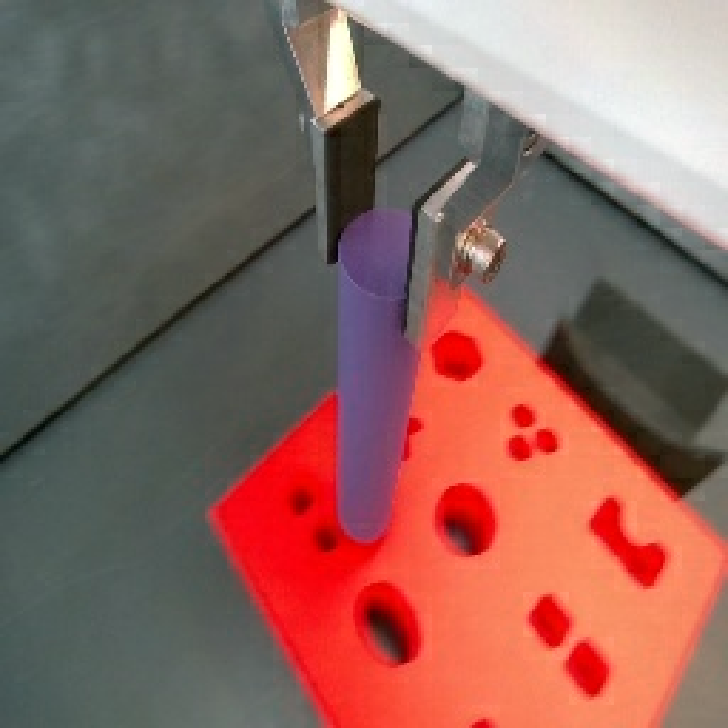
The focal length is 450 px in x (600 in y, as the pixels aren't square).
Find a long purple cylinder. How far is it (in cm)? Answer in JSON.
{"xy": [376, 368], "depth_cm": 17.0}
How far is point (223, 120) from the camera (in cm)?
40.5
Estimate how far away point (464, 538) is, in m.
0.308
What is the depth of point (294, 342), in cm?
39.2
